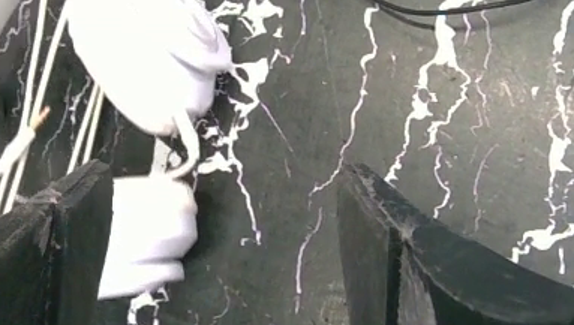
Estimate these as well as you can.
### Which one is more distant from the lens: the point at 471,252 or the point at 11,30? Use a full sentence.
Comparing the point at 11,30 and the point at 471,252, the more distant object is the point at 11,30.

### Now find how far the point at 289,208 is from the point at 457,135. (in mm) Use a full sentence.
The distance from the point at 457,135 to the point at 289,208 is 91 millimetres.

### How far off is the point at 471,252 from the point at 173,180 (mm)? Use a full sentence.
A straight line from the point at 173,180 to the point at 471,252 would be 232 millimetres long.

